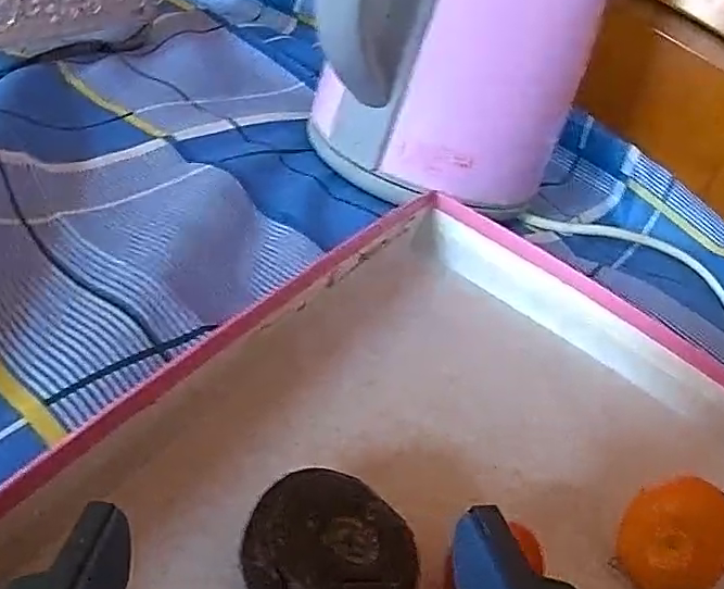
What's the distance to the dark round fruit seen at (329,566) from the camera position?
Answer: Around 14 centimeters
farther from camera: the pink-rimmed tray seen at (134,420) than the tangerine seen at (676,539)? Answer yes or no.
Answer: No
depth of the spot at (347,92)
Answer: Around 34 centimeters
